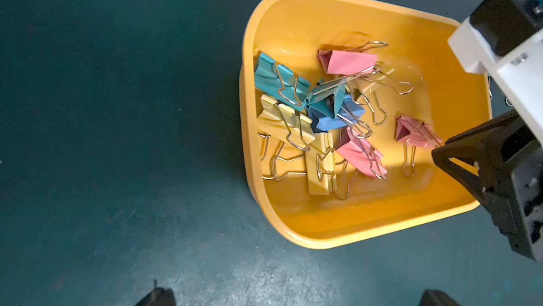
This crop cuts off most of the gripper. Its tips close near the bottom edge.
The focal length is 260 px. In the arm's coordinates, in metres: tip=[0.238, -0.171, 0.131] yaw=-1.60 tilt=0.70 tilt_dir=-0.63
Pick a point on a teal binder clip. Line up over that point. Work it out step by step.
Teal binder clip: at (276, 79)
Spot straight below the gripper: (231, 239)
Gap right in the picture: about 0.031 m
Gap up in the picture: about 0.120 m
Picture right, in the arm's axes = (cos(yaw), sin(yaw)) = (cos(-1.60), sin(-1.60)) = (-0.029, -1.000)
Picture up, in the arm's axes = (-sin(yaw), cos(yaw)) = (1.000, -0.029)
Move = gap right * picture right + gap up * picture up = 0.031 * (-0.029, -1.000) + 0.120 * (1.000, -0.029) = (0.119, -0.034) m
Target = tip + move = (0.238, -0.171) + (0.119, -0.034) = (0.357, -0.205) m
Length of the move = sqrt(0.119^2 + (-0.034)^2) = 0.124 m
Already lined up (within 0.02 m)? 0.124 >= 0.02, so no
